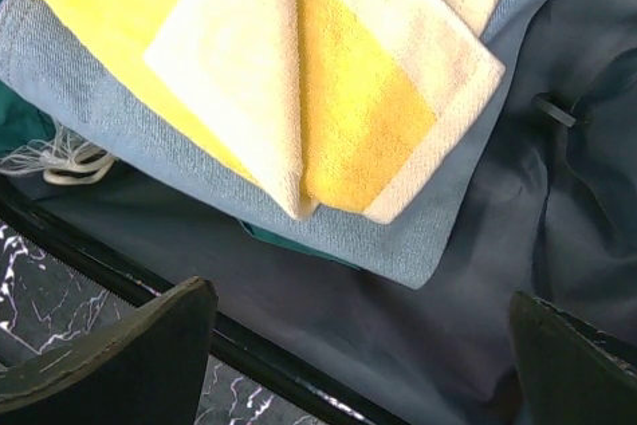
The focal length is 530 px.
(1) Moving right, would the gripper be retreating from the yellow cloth at <303, 40>? Yes or no?
Solution: yes
(2) Should the gripper move to the right or to the left in order to pull away from the green garment at <0, 124>?
Solution: right
(3) For the gripper to distance itself from the light blue denim garment at <35, 56>, does it need to move left or right?
Solution: right
(4) Would advancing the gripper 20cm along its pointing direction carry the fingertips beyond the point level with the light blue denim garment at <35, 56>? Yes or no?
Solution: yes
(5) In the image, should the light blue denim garment at <35, 56> move up or down to reach the green garment at <0, 124>?
Solution: down
(6) In this photo, would you say the yellow cloth at <303, 40> is down or up from the green garment at <0, 124>?
Solution: up
